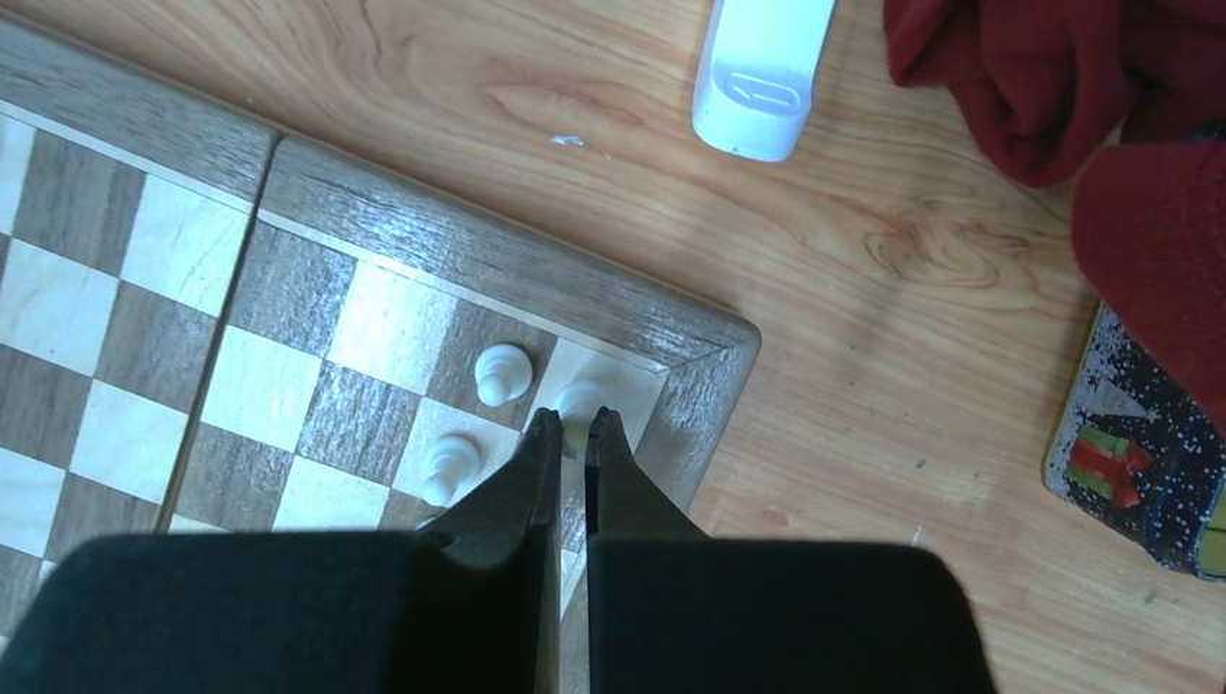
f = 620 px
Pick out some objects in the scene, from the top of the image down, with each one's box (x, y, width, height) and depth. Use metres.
- dark red cloth: [883, 0, 343, 187], 0.156 m
- white plastic device: [693, 0, 141, 162], 0.165 m
- wooden chessboard: [0, 22, 760, 617], 0.171 m
- dark red cloth: [1071, 142, 155, 290], 0.091 m
- black patterned box: [1045, 307, 181, 273], 0.179 m

